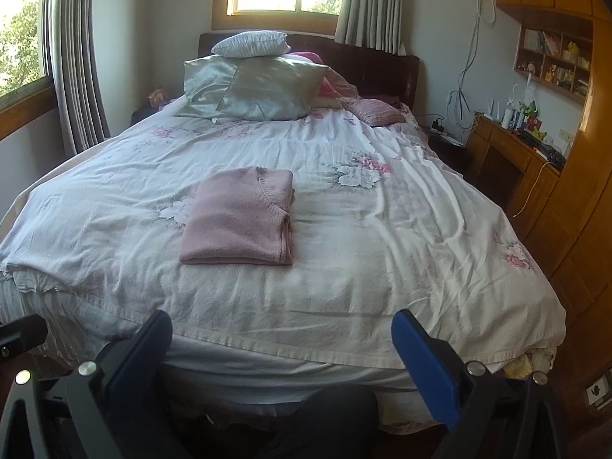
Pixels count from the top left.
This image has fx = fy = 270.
Report the depth value at the pink knitted garment. Give it in cm. A rough figure will do. Answer in a sentence.
Looking through the camera, the pink knitted garment is about 54 cm away.
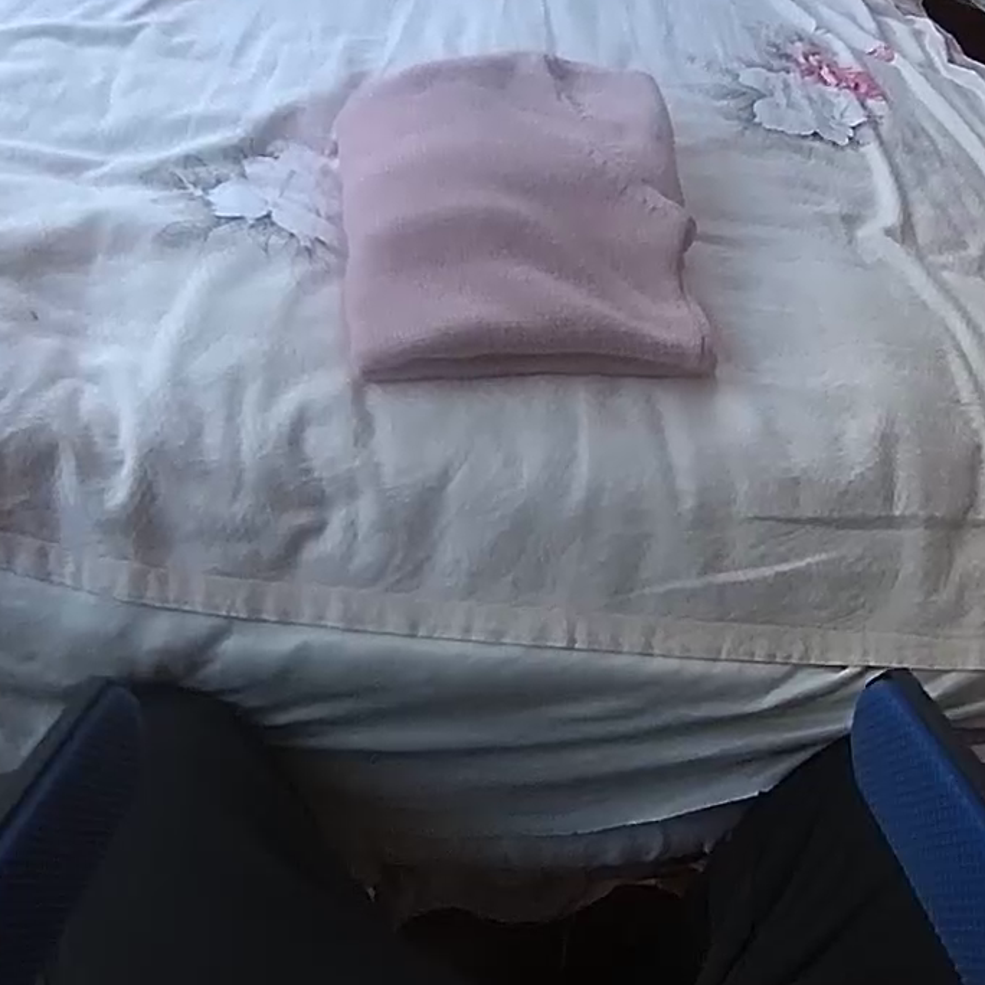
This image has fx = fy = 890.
Report the depth value at the pink knitted garment. Give it in cm. A rough figure will do. Answer in a sentence.
Looking through the camera, the pink knitted garment is about 53 cm away.
